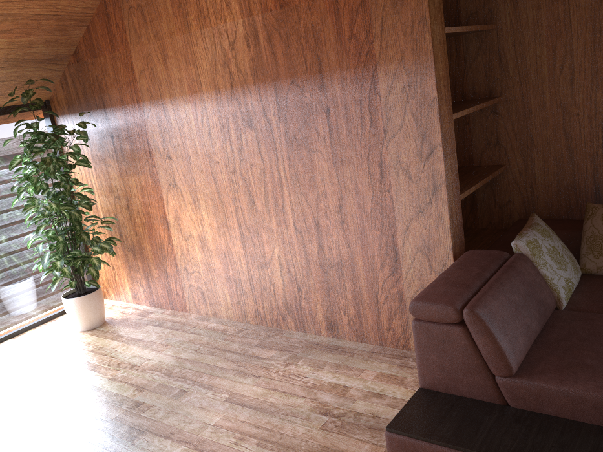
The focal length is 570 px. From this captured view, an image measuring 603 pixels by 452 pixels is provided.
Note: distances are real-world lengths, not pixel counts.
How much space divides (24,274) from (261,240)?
1.93m

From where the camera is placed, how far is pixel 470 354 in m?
2.07

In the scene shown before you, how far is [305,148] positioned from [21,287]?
246cm

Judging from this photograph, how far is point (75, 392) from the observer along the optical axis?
3.09m

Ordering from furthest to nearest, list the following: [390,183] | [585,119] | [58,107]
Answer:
[58,107] > [585,119] > [390,183]

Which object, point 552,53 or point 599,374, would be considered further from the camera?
point 552,53

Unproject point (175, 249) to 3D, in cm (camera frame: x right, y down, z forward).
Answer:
(-84, 16, 383)

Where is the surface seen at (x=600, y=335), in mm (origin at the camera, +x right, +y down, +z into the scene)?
(1127, 412, 2156)

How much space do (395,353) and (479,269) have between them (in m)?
0.80

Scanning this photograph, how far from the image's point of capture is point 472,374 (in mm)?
2094

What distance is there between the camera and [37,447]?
2.62 m

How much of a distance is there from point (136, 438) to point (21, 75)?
8.25 feet

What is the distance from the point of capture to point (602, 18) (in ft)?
8.97

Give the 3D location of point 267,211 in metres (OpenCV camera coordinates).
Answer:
(-0.19, -0.08, 3.24)

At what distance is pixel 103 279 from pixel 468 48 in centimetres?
313

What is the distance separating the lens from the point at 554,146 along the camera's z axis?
3030 mm

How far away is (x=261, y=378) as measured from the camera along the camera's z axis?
2904 mm

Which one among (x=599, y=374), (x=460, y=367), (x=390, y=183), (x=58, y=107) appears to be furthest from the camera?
(x=58, y=107)

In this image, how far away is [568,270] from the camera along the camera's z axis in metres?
2.54

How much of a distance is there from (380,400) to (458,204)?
96cm

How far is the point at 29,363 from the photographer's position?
3.56 metres

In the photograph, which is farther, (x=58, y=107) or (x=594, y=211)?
(x=58, y=107)

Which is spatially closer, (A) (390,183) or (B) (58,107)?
(A) (390,183)
